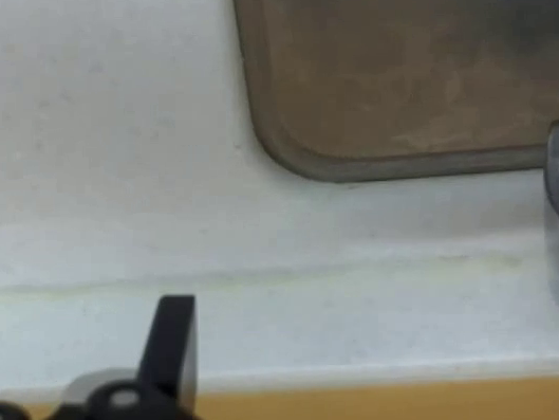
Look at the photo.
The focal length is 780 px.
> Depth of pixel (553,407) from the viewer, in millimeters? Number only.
309
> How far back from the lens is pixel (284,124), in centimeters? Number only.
30.2
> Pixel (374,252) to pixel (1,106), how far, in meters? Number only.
0.166
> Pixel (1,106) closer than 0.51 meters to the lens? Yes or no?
yes
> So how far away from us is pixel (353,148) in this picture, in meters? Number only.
0.314
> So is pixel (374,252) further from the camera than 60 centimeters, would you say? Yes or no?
no
